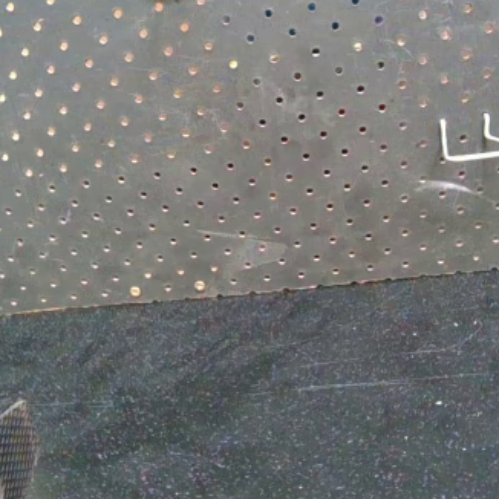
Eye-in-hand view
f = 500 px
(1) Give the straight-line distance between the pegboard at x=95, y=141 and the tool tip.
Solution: 11.3 in
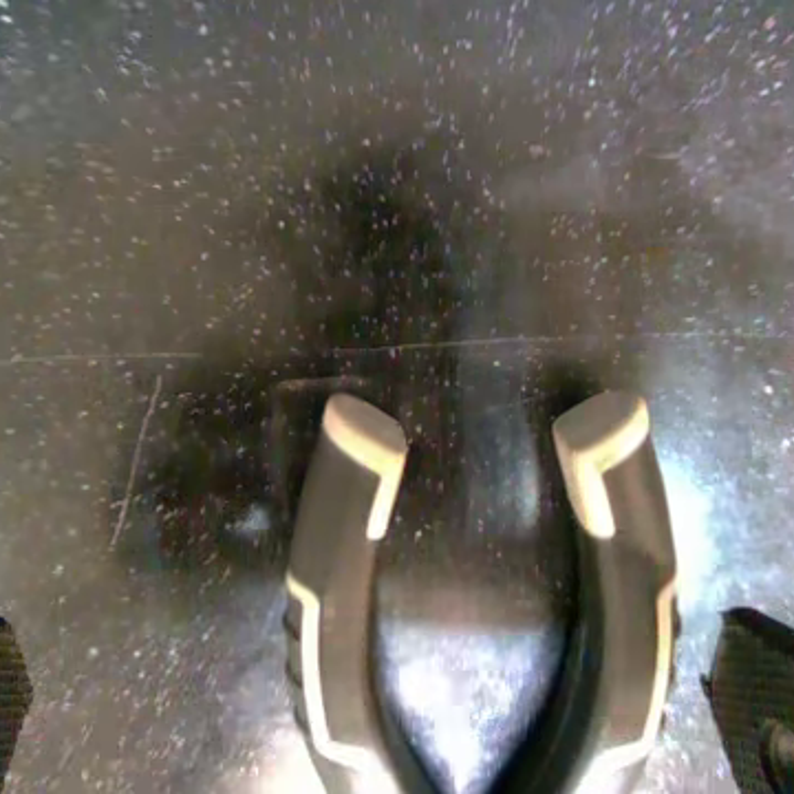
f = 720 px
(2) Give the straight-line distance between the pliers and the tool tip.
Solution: 1.6 in
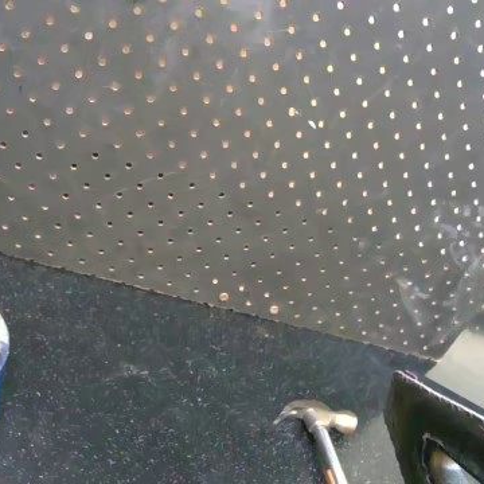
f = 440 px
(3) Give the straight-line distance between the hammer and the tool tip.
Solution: 9.8 in
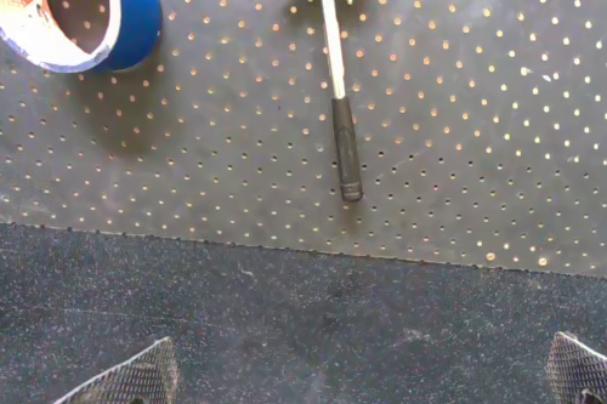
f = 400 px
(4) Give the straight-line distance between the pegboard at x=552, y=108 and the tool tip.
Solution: 11.3 in
